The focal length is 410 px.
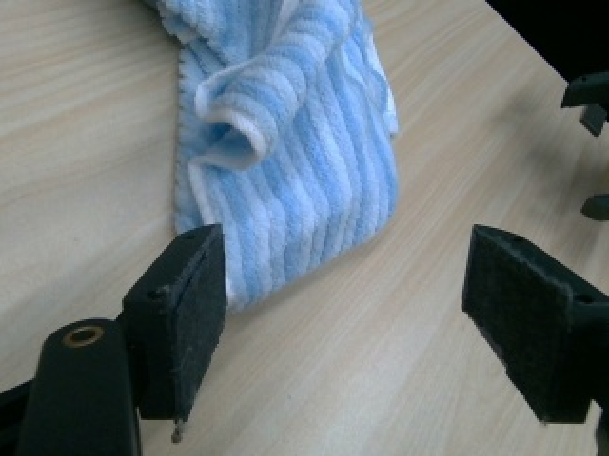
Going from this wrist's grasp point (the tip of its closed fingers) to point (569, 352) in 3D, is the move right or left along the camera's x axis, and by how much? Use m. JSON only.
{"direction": "right", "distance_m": 0.033}

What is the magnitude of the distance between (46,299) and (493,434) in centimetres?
19.5

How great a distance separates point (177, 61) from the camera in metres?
0.207

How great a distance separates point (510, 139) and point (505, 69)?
8.0 centimetres

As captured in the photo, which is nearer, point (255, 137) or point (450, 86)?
point (255, 137)

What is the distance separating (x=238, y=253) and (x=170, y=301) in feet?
0.261

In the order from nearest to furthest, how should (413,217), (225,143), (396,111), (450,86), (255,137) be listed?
(255,137), (225,143), (413,217), (396,111), (450,86)

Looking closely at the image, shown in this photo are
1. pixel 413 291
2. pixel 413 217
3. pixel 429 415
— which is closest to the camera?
pixel 429 415

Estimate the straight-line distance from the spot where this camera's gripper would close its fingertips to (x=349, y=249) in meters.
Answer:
0.072

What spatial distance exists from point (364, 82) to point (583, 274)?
0.636 ft

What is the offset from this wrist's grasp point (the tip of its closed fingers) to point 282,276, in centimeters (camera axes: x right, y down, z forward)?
(-2.0, 1.1, 4.9)

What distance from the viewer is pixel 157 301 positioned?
2.67 inches

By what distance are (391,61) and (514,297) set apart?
23.8cm

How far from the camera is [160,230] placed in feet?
0.548

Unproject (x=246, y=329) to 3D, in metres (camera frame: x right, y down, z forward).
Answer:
(-0.023, 0.040, 0.164)

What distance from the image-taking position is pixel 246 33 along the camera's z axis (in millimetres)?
182

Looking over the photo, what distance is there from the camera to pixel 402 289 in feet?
0.662

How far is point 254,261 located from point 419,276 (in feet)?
0.318

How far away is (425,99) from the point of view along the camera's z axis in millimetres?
278

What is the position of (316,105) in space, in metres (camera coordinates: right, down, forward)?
(0.005, -0.048, 0.163)

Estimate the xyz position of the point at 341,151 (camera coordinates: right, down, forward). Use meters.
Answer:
(0.015, -0.031, 0.166)

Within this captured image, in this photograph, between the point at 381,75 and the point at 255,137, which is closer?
the point at 255,137

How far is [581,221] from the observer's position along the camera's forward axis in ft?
0.951

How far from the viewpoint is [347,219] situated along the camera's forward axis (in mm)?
171

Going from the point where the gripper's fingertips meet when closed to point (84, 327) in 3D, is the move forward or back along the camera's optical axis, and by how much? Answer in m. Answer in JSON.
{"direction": "back", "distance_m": 0.045}

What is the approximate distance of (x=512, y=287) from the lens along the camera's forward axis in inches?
3.23

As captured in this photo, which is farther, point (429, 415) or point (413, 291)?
point (413, 291)
